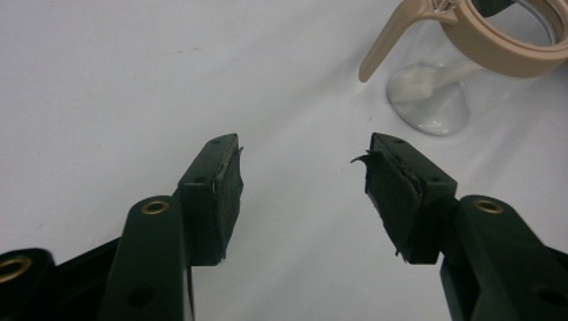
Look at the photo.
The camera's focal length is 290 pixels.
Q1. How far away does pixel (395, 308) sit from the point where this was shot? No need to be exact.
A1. Roughly 179mm.

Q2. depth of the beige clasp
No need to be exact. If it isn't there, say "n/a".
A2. Somewhere near 193mm.

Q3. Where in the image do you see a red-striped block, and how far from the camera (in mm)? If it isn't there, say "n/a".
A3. n/a

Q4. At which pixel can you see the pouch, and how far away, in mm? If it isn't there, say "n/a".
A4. n/a

